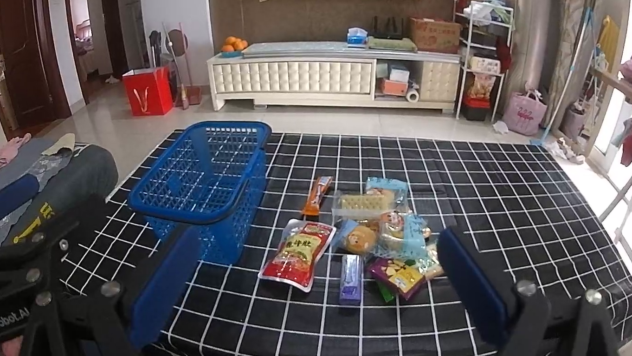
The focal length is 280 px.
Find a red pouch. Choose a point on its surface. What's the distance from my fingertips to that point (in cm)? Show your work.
Where the fingertips would meet: at (320, 223), depth ≈ 12.9 cm
Red pouch: at (298, 254), depth ≈ 39.7 cm
Forward = object depth - fingertip depth = 39.7 - 12.9 = 26.8 cm
Right of the fingertips ≈ -3.1 cm
Down from the fingertips ≈ 12.4 cm
Total distance = √(forward² + right² + down²) = √(26.8² + (-3.1)² + 12.4²) = 29.7 cm
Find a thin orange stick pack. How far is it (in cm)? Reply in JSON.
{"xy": [317, 197], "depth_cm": 50.5}
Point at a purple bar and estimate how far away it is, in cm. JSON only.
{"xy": [350, 279], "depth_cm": 35.7}
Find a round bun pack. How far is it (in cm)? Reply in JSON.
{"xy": [360, 240], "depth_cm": 40.6}
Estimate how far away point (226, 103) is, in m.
2.06
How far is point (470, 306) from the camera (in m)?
0.08
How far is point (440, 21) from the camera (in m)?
1.62
